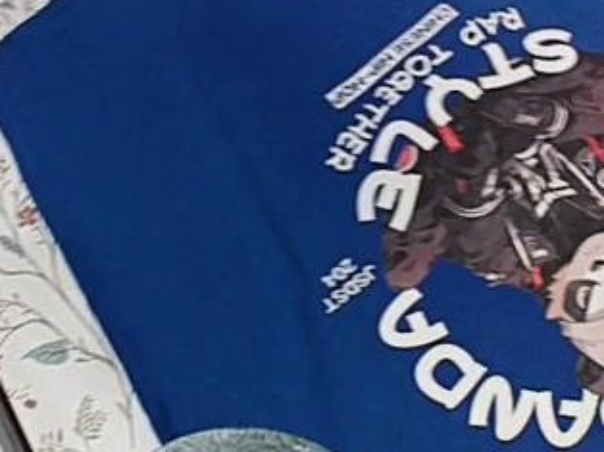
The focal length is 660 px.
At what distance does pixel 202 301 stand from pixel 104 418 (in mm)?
85

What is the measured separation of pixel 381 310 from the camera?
32.0 centimetres

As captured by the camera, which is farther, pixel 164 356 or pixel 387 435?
pixel 164 356

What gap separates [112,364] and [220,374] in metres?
0.065

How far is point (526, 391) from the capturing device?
290 mm

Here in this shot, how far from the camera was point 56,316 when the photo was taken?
36.5 centimetres

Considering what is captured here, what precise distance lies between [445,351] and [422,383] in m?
0.019

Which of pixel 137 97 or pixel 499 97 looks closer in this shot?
pixel 499 97

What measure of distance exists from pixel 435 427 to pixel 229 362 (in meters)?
0.108

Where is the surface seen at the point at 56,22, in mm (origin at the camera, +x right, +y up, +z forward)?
(-182, 151, 447)

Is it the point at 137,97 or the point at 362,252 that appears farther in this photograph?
the point at 137,97

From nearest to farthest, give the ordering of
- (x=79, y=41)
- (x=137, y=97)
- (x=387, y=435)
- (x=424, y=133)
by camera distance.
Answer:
1. (x=387, y=435)
2. (x=424, y=133)
3. (x=137, y=97)
4. (x=79, y=41)

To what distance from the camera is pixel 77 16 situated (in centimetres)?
44.3

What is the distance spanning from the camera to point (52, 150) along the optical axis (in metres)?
0.404

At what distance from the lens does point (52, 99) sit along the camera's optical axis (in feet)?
1.378

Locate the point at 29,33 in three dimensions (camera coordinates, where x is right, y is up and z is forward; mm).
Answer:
(-205, 144, 450)

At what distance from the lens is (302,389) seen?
31.5 centimetres

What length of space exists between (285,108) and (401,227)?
0.324 feet

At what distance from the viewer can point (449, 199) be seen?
33.1 cm

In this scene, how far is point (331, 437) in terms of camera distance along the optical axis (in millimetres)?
304

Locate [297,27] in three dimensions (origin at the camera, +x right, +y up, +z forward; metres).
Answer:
(-0.002, 0.121, 0.390)

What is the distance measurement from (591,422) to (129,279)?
9.92 inches

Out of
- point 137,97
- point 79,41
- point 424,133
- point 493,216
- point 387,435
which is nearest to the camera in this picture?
point 387,435
